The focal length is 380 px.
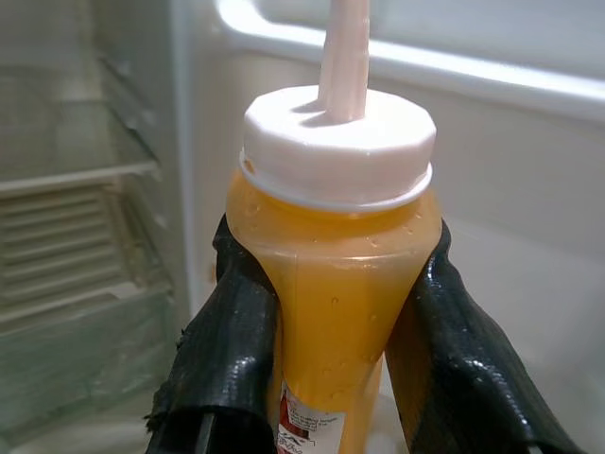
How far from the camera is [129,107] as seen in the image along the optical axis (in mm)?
436

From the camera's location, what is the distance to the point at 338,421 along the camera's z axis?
9.3cm

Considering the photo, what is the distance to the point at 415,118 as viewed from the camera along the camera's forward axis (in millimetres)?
65

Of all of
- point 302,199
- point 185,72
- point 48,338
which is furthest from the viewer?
point 48,338

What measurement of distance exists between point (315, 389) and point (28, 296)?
466 millimetres

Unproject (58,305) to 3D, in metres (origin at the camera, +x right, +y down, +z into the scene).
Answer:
(-0.272, 0.093, 0.429)

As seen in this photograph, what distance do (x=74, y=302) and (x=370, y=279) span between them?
1.535 ft

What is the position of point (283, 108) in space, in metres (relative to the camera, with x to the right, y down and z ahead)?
(-0.003, -0.019, 0.065)

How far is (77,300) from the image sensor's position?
0.44m

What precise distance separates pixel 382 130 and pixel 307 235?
0.02 m

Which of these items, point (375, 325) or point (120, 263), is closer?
point (375, 325)

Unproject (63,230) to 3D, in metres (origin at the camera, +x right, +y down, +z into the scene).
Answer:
(-0.325, 0.011, 0.524)

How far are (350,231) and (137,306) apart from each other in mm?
481

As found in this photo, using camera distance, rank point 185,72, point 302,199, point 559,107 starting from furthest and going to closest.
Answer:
point 185,72, point 559,107, point 302,199

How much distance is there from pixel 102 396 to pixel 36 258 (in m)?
0.22

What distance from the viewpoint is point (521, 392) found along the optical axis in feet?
0.18

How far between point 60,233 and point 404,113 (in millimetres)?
568

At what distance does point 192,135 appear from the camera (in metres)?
0.26

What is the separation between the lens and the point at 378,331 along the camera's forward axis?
7.3 centimetres

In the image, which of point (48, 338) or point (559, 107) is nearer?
point (559, 107)

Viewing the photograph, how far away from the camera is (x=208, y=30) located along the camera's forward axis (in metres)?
0.22

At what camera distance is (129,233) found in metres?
0.54

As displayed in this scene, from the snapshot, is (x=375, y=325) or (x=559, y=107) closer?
(x=375, y=325)
